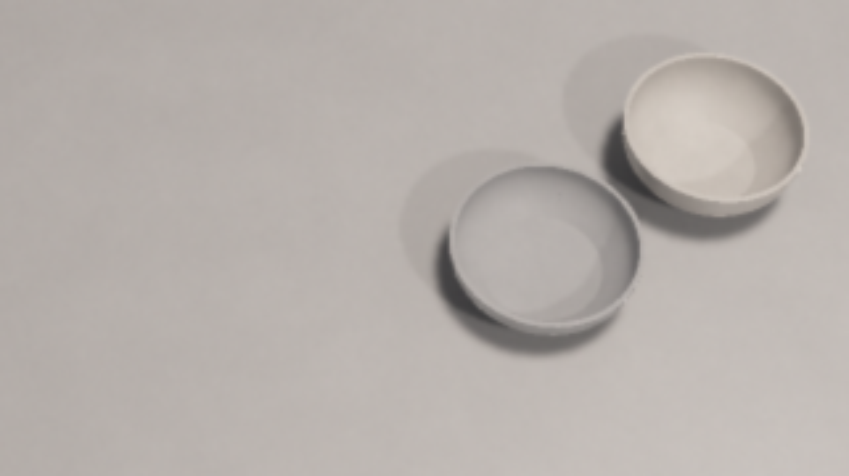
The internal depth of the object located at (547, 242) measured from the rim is 3 cm.
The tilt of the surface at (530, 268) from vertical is 90 deg.
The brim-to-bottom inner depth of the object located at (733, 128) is 4 cm.
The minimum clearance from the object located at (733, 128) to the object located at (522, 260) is 2 cm.
